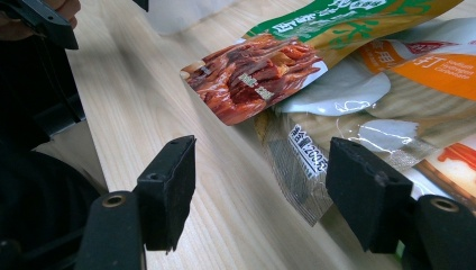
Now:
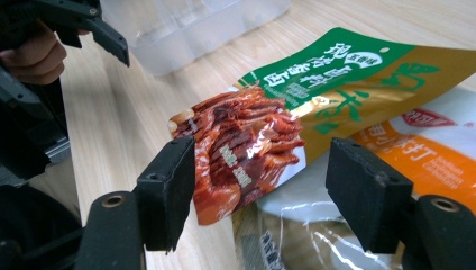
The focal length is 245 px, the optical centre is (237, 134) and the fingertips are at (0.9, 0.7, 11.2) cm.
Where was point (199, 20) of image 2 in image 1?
out of view
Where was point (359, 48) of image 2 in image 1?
out of view
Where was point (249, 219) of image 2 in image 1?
[274, 129]
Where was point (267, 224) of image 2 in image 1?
[295, 120]
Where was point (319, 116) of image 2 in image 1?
[332, 42]
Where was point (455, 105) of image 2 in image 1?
[457, 31]
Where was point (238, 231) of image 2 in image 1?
[264, 138]
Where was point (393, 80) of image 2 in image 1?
[400, 11]
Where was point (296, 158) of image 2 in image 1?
[317, 68]
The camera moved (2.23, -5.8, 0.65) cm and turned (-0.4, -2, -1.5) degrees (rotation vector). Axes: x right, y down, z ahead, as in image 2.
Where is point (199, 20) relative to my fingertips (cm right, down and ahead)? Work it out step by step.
Match in image 1: out of view, so can't triangulate
Estimated depth: about 27.3 cm
Right of the camera = (x - centre x) * depth / focal length = (199 - 237) * 27.3 / 245 = -4.2 cm
Down from the camera = (y - centre y) * depth / focal length = (20 - 134) * 27.3 / 245 = -12.7 cm
From the fingertips = (right, down, depth) - fingertips = (-4.2, -12.7, 27.3) - (0.9, 0.7, 11.2) = (-5.1, -13.4, 16.1) cm
If I closed now, would that point be between the fingertips? no
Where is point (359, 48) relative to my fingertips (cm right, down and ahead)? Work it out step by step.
Match in image 1: out of view, so can't triangulate
Estimated depth: about 24.9 cm
Right of the camera = (x - centre x) * depth / focal length = (359 - 237) * 24.9 / 245 = 12.4 cm
Down from the camera = (y - centre y) * depth / focal length = (48 - 134) * 24.9 / 245 = -8.7 cm
From the fingertips = (right, down, depth) - fingertips = (12.4, -8.7, 24.9) - (0.9, 0.7, 11.2) = (11.5, -9.4, 13.7) cm
If I closed now, would that point be between the fingertips? no
